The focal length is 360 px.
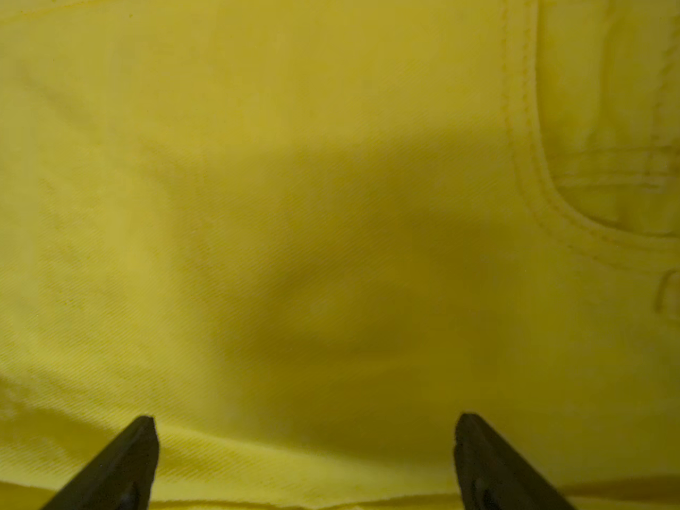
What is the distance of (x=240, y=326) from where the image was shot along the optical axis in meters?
0.129

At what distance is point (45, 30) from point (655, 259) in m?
0.243

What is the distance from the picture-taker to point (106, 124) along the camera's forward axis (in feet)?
0.442

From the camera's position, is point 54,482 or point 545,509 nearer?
point 545,509

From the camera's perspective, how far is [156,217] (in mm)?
131

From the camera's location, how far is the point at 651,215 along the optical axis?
11.7cm

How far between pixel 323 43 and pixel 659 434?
0.157 m

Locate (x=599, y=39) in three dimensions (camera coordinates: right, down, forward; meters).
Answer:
(0.080, -0.064, 0.118)

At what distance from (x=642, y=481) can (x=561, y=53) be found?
12.4cm

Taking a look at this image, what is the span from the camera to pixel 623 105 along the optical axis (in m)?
0.117

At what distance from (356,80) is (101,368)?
0.140 metres

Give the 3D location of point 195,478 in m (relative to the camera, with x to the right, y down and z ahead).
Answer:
(-0.053, 0.076, 0.129)

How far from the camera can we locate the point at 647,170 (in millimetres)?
116

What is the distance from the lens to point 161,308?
13.0 cm

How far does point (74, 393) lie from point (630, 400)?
0.191 metres

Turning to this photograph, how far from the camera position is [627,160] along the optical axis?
0.117 meters

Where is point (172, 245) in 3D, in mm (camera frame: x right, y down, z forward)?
(-65, -3, 130)

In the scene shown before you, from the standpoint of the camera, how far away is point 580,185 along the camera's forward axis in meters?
0.119

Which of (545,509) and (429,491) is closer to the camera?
(545,509)

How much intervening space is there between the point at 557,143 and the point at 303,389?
113mm
